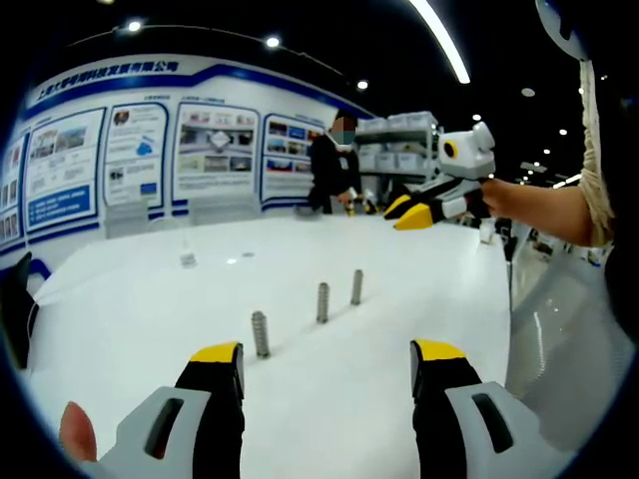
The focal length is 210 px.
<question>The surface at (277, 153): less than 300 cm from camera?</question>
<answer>Yes.</answer>
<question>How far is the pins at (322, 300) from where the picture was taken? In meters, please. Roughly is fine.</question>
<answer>0.27 m.</answer>
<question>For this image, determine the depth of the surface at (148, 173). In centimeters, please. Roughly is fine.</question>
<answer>140 cm.</answer>
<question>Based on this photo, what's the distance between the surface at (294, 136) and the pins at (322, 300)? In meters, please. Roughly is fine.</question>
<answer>2.60 m.</answer>
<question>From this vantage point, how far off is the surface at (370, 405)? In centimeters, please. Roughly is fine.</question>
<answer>15 cm.</answer>
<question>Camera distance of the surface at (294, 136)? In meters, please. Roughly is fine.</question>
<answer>2.41 m.</answer>
